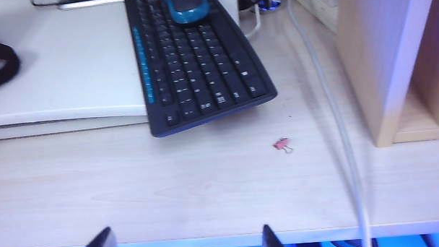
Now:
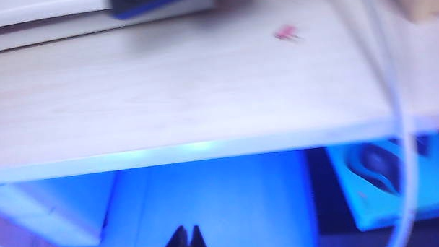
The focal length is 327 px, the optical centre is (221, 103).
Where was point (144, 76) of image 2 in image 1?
[168, 172]
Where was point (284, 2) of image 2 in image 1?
[279, 114]
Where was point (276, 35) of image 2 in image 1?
[274, 145]
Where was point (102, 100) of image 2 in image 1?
[135, 191]
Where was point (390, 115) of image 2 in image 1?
[355, 225]
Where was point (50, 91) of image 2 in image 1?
[90, 178]
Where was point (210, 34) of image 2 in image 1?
[221, 137]
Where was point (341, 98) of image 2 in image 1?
[321, 207]
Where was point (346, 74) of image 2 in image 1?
[325, 187]
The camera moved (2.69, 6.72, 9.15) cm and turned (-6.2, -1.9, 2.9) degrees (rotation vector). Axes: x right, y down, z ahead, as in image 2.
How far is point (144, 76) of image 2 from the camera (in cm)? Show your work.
In image 1: (168, 172)
Lens distortion: small
With the camera's turn undone = (168, 172) rotated by (6.2, 1.9, -2.9) degrees = (182, 138)
Disparity in y = 138 - 76 = 62 px
Pixels from centre = 138 - 103 = 35 px
Depth = (focal length * move down - pixels from centre * move ahead) / disparity = (327 * 6.72 - 35 * 9.15) / 62 = (2197.44 - 320.25) / 62 = 1877.19 / 62 = 30.3 cm
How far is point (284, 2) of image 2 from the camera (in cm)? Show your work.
In image 1: (279, 114)
Lens distortion: small
With the camera's turn undone = (279, 114) rotated by (6.2, 1.9, -2.9) degrees = (290, 75)
Disparity in y = 75 - 2 = 73 px
Pixels from centre = 75 - 103 = -28 px
Depth = (focal length * move down - pixels from centre * move ahead) / disparity = (327 * 6.72 - (-28) * 9.15) / 73 = (2197.44 - (-256.2)) / 73 = 2453.64 / 73 = 33.6 cm
